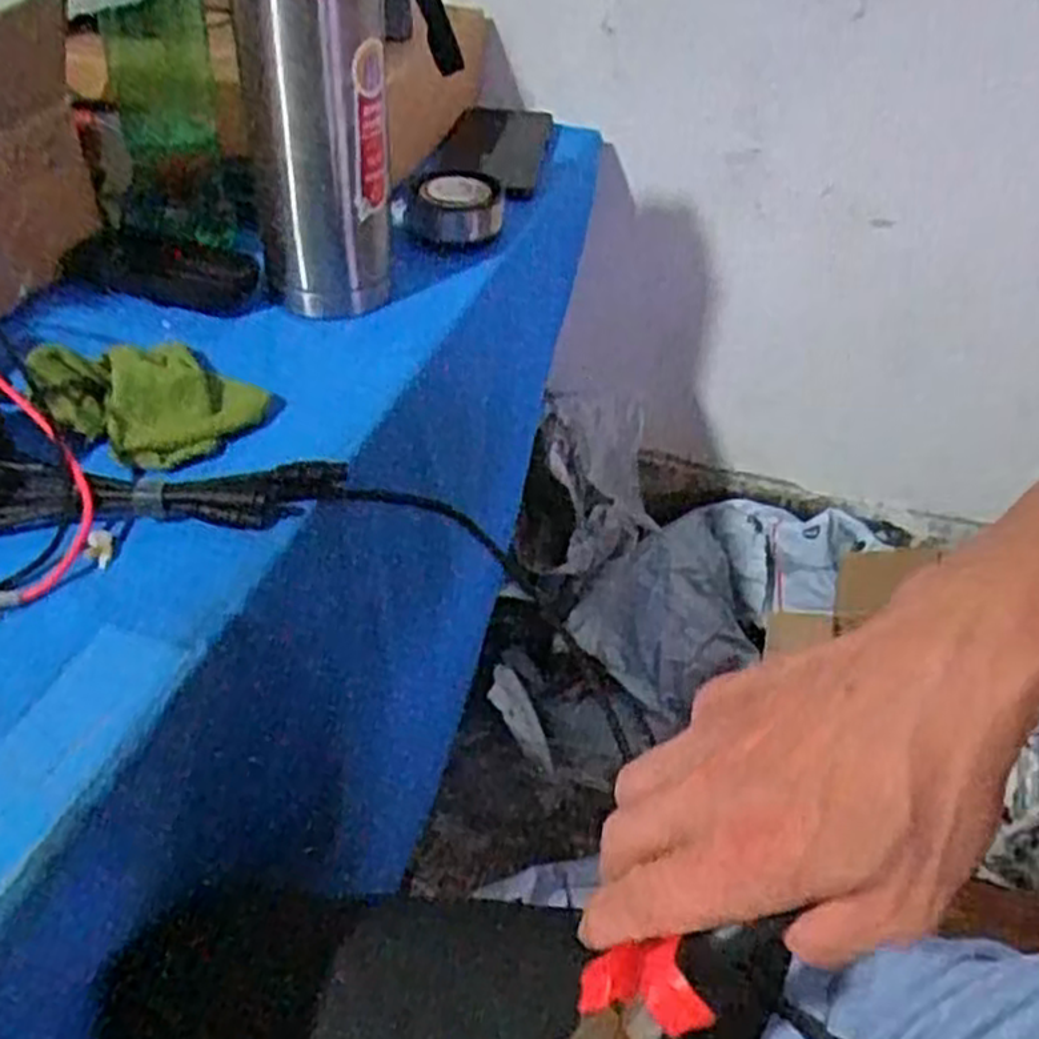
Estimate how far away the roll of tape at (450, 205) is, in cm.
68.8
